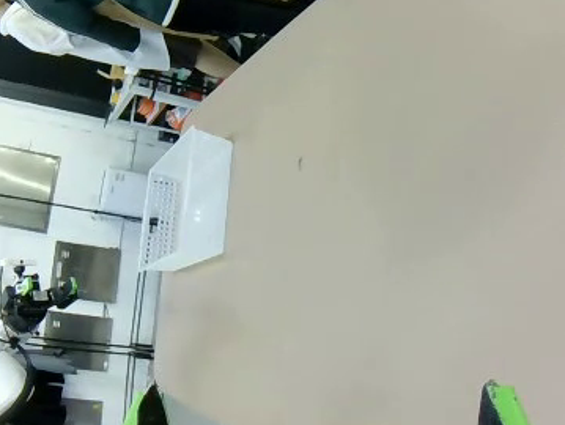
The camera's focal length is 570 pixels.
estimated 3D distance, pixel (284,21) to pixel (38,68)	2.791 meters.
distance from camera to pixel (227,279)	0.860 meters.
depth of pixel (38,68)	4.199 meters.
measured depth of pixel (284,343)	0.664 meters.
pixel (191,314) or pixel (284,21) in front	Pixel (191,314).
